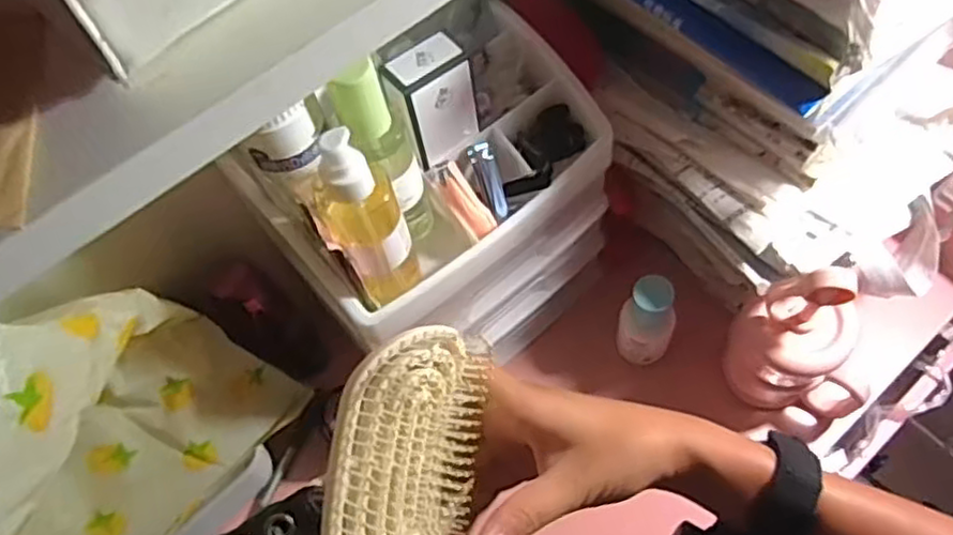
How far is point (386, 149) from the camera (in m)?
0.44
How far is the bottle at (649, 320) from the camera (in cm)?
67.4
